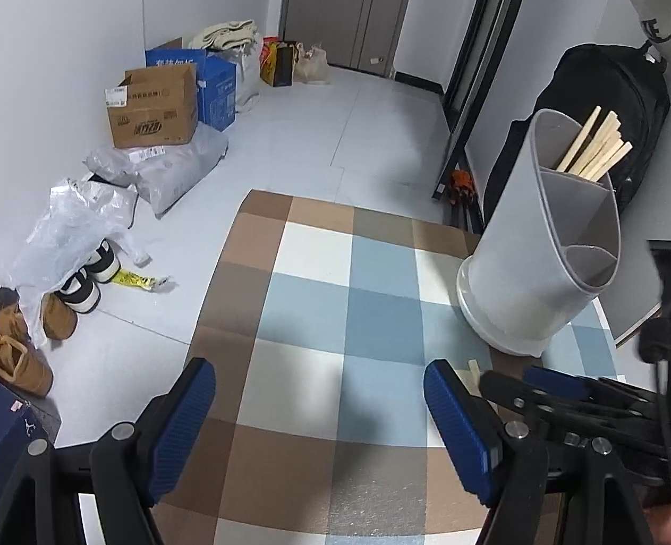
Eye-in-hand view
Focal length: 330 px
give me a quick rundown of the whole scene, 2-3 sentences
Two black gripper fingers with blue pads reach over a table with a brown, blue and white checked cover. A grey holder with light wooden sticks in it stands on the right side, with a black backpack behind it. On the floor to the left are cardboard boxes, plastic bags and some shoes, with a grey door at the far end.
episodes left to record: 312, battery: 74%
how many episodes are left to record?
312 episodes
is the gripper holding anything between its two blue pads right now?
No, there's nothing between the pads.
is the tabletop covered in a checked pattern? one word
Yes
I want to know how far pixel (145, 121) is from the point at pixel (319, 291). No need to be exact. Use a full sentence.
Measured point to point, pixel (145, 121) and the point at pixel (319, 291) are 881 mm apart.
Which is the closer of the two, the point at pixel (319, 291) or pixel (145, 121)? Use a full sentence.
Between the point at pixel (319, 291) and pixel (145, 121), the one more in the foreground is the point at pixel (319, 291).
